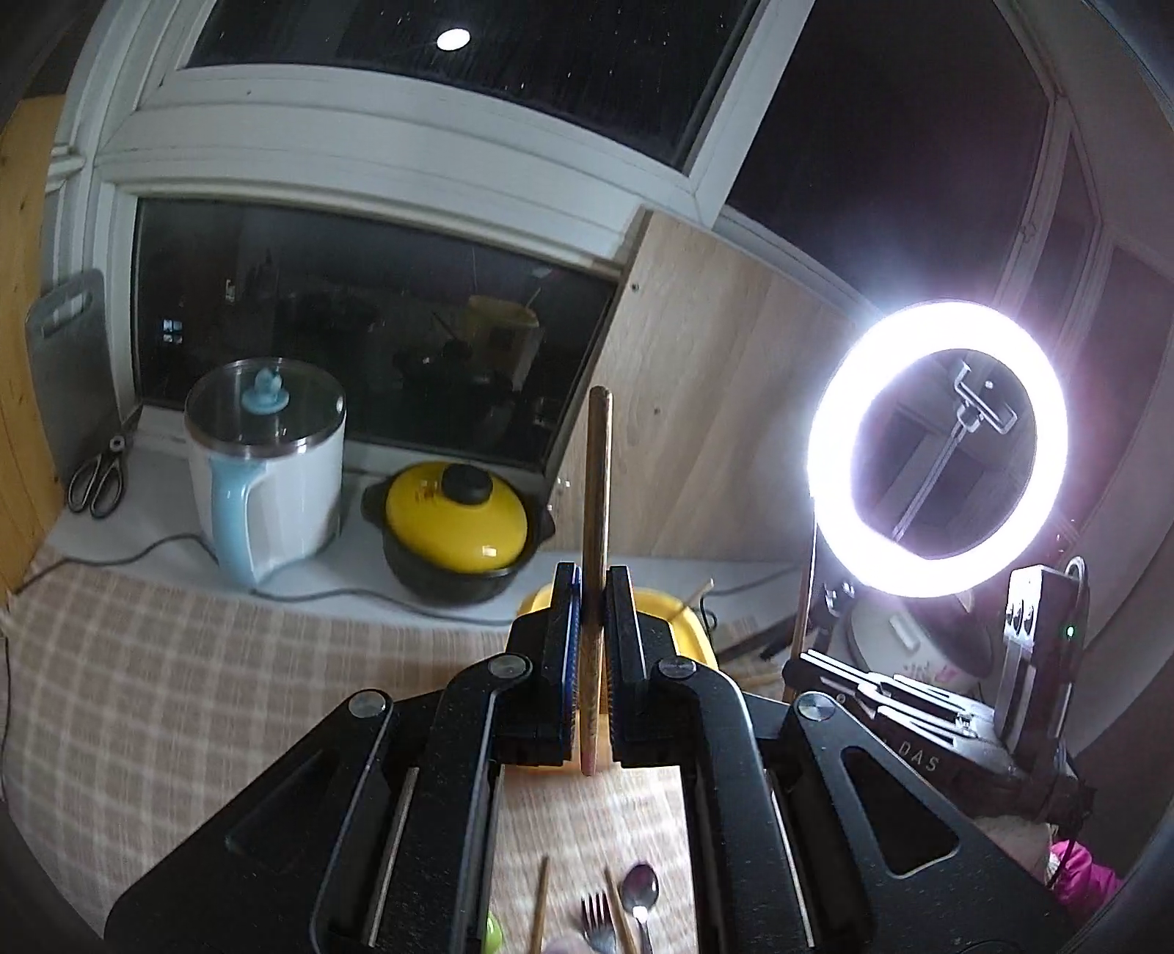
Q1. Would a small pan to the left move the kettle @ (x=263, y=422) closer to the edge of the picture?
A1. no

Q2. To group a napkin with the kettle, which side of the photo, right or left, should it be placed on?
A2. left

